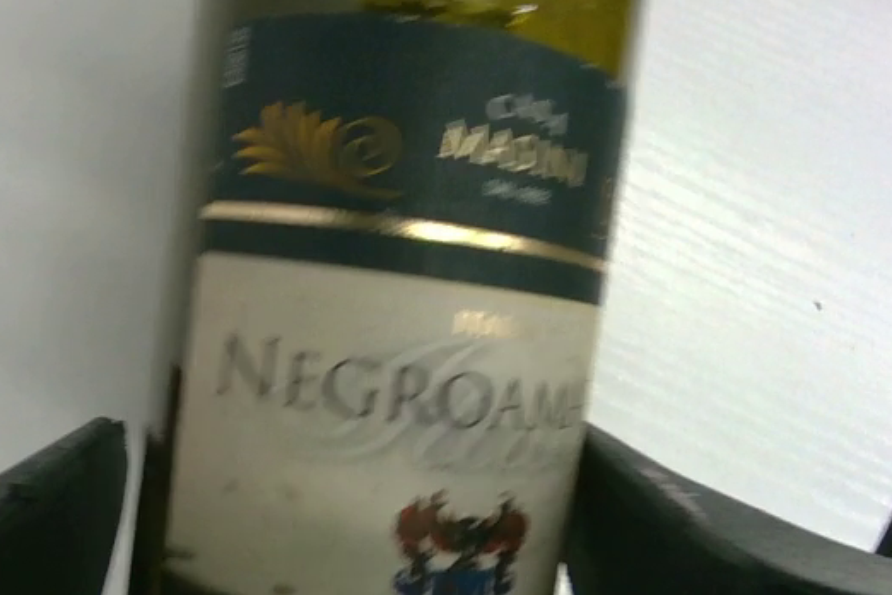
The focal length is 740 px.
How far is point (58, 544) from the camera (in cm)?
11.3
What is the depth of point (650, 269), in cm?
21.3
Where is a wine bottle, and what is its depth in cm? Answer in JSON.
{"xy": [366, 440], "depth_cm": 9.6}
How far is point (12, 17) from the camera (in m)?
0.206
